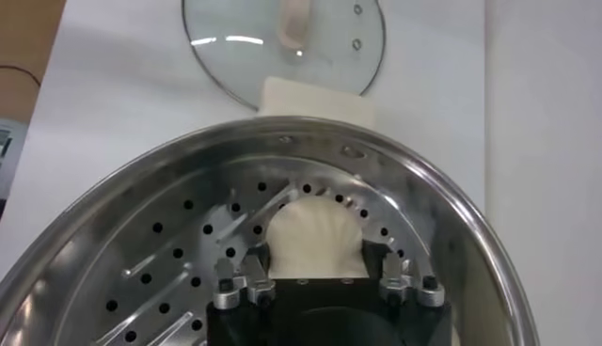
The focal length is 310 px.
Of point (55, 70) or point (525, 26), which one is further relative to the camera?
point (525, 26)

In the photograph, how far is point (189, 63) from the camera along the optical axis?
1.272ft

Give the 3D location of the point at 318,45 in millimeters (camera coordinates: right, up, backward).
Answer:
(21, 187, -435)

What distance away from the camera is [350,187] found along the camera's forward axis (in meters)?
0.243

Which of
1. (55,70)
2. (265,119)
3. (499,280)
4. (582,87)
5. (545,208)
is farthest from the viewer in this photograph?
(582,87)

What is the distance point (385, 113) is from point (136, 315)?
1.244 ft

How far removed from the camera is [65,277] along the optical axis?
16.9 cm

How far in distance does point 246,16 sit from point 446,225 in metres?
0.367

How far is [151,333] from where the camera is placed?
0.660 feet

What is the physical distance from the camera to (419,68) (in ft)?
1.551

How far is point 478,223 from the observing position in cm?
20.0

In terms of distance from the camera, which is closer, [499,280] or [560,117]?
[499,280]

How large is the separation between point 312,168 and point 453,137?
12.73 inches

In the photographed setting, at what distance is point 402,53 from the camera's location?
0.469m

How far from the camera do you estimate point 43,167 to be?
329mm

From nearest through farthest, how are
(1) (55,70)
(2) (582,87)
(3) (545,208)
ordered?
(1) (55,70)
(3) (545,208)
(2) (582,87)

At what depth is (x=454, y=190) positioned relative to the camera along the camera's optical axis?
0.650 ft

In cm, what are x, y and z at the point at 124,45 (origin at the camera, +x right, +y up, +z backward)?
(-21.6, 16.1, -37.2)

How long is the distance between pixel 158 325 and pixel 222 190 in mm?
99

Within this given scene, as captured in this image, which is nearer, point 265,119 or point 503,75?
point 265,119

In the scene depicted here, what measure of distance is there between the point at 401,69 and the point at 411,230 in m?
0.307

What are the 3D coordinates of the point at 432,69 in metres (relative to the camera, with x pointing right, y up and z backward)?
(0.200, 0.170, -0.479)

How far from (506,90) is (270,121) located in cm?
48.1
